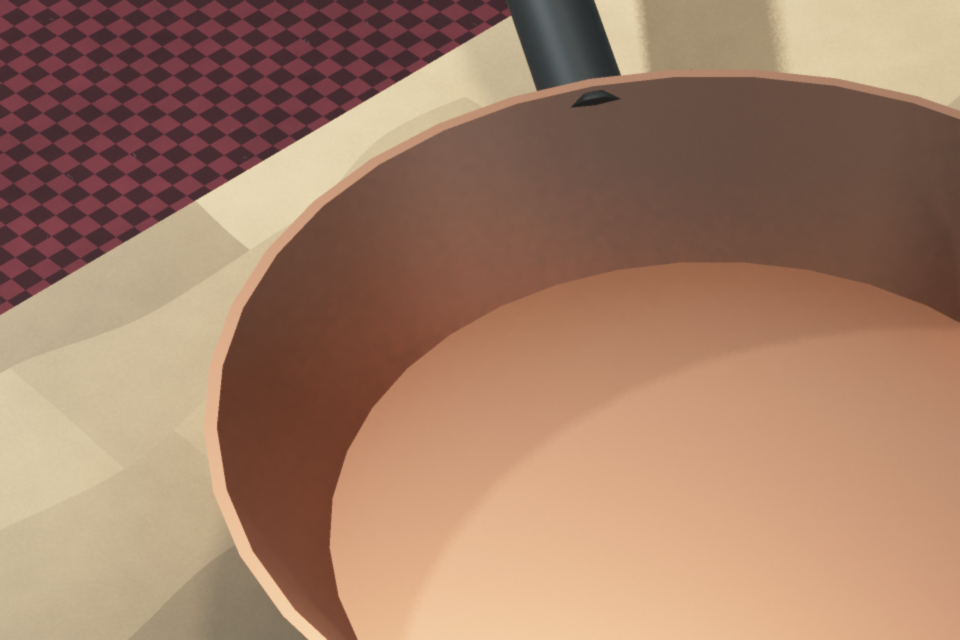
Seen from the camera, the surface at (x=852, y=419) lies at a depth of 36 in.
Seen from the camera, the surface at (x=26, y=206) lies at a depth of 81 in.
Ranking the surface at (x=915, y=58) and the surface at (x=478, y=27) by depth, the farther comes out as the surface at (x=478, y=27).
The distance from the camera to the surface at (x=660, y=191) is 38 in.
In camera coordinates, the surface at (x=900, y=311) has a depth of 38 in.
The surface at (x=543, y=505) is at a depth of 36 in.
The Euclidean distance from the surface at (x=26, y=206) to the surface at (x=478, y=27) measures 11 in.
